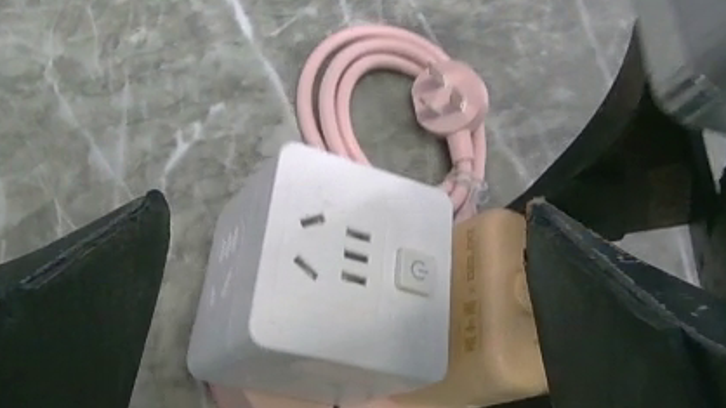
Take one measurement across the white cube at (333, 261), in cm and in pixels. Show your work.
Actual size: about 7.5 cm
Edge pixels: (311, 400), (350, 161)
Apparent size = sqrt((350 - 311)^2 + (400 - 161)^2) = 242 px
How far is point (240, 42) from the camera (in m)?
0.311
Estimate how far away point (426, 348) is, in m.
0.187
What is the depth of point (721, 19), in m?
0.105
